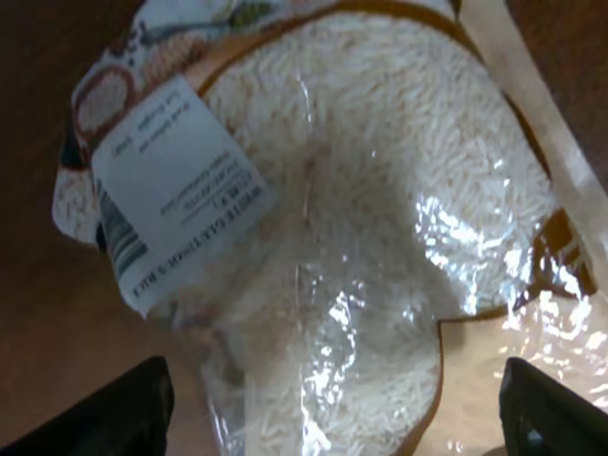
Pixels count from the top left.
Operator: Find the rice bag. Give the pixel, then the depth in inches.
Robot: (366, 215), 3.8 in
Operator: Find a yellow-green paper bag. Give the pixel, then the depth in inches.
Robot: not in this picture
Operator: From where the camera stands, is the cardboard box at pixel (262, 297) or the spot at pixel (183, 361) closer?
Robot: no cardboard box visible
